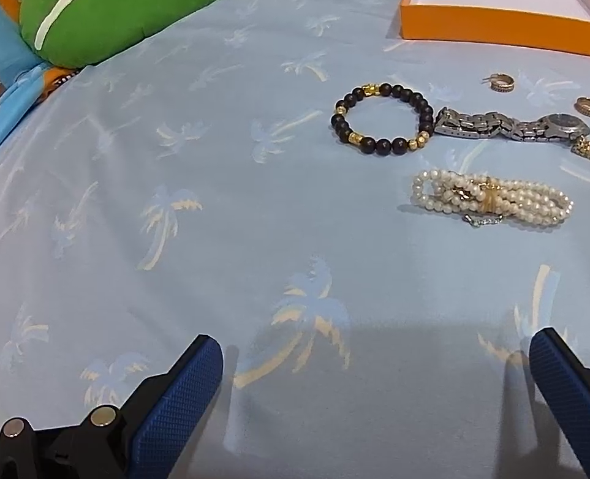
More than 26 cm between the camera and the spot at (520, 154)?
No
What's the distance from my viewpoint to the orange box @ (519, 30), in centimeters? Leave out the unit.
22.3
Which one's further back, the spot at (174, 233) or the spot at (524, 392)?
spot at (174, 233)
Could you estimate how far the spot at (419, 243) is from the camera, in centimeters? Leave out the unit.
14.6
